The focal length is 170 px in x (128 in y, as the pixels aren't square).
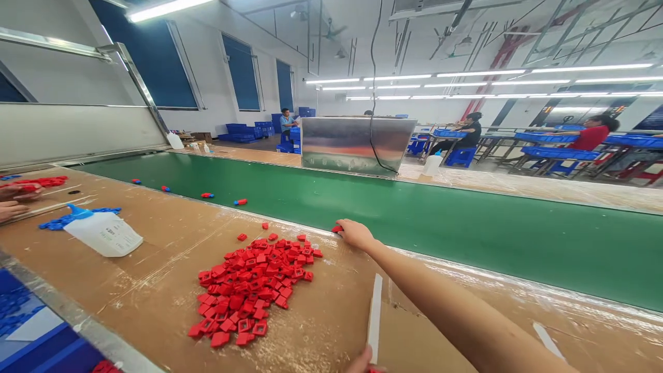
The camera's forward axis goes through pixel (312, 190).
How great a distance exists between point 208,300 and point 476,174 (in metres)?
1.539

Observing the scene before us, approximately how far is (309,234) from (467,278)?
40.1cm

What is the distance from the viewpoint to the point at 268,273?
35.7 centimetres

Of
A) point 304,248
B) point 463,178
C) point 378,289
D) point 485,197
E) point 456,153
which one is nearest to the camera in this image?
point 378,289

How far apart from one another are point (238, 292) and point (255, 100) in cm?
783.4

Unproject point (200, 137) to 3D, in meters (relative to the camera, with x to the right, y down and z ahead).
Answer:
(-3.390, -2.109, 4.991)

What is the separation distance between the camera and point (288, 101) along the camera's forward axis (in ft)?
24.185

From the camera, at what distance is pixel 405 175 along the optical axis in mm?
1058

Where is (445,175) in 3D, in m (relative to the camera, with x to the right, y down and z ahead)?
(0.846, -0.124, 1.051)

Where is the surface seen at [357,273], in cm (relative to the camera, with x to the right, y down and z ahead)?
(10.8, 26.4, 39.3)

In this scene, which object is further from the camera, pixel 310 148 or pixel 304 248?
pixel 310 148

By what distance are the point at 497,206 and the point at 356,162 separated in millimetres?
667

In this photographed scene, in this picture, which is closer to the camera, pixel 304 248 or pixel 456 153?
pixel 304 248

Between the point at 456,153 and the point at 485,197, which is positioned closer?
the point at 485,197

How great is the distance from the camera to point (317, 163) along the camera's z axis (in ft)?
3.505

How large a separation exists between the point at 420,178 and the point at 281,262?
101.4 centimetres

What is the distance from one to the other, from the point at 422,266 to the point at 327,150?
889 millimetres

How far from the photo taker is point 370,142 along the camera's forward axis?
2.856 ft

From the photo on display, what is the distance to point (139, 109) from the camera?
5.040ft

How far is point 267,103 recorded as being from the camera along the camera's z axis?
6659mm

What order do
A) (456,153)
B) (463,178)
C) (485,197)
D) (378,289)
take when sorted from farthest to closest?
(456,153)
(463,178)
(485,197)
(378,289)

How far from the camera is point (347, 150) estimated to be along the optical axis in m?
0.960

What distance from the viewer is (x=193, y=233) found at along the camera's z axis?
1.733 ft
